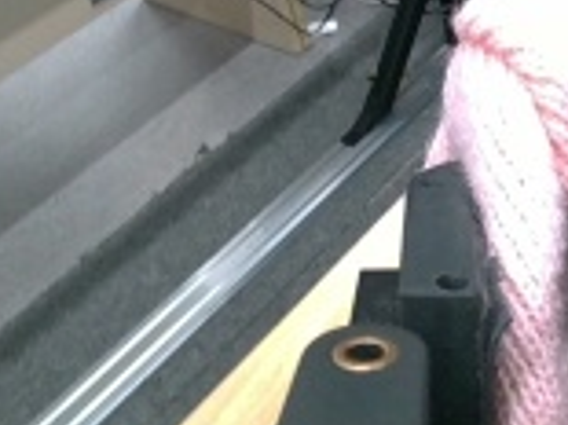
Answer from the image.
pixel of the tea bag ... Tea bag not found.
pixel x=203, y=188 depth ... 1.5 meters.
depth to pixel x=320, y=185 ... 1.4 meters.
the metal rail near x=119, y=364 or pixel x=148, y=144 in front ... The metal rail near x=119, y=364.
